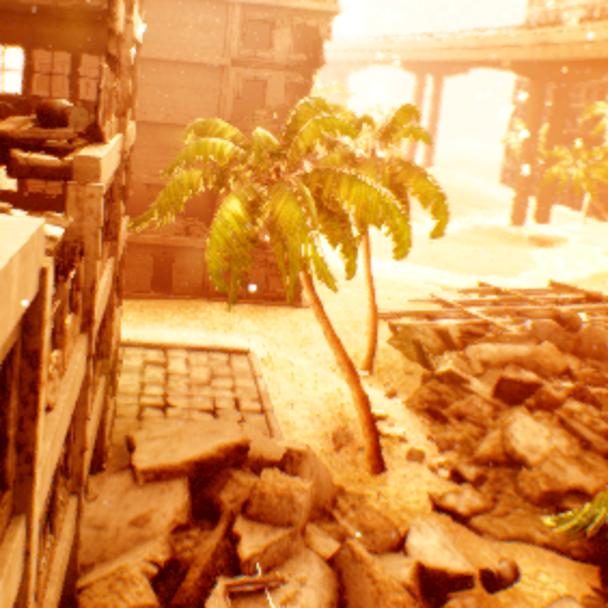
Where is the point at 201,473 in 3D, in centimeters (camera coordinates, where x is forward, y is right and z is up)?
(1697, -251, -381)

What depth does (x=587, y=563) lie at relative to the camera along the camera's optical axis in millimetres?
19620

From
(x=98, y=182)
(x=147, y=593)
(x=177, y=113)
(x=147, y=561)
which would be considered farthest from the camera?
(x=177, y=113)

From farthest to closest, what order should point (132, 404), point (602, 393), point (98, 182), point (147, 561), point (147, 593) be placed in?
1. point (602, 393)
2. point (132, 404)
3. point (147, 561)
4. point (147, 593)
5. point (98, 182)

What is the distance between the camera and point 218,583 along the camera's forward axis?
13.5m

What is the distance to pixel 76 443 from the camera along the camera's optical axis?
40.8ft

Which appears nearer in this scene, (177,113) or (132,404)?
(132,404)

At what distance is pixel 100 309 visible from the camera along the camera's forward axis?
13704 mm

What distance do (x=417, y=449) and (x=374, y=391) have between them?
497 cm

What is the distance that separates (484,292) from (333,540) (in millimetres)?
31273

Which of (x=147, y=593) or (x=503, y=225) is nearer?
(x=147, y=593)

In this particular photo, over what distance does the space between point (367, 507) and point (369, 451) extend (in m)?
2.60

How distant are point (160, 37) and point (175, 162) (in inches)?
624

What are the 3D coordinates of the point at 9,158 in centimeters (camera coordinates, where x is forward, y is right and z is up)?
(1131, -515, 254)

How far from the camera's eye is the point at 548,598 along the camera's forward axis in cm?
1793

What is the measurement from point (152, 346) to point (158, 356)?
105 centimetres

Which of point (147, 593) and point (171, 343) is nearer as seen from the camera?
point (147, 593)

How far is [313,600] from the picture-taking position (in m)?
14.1

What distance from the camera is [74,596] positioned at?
13.4m

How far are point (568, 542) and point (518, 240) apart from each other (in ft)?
192

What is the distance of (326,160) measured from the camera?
27.3 m

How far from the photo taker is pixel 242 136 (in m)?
21.0

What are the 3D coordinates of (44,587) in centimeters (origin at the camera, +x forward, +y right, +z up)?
(1025, -373, -390)
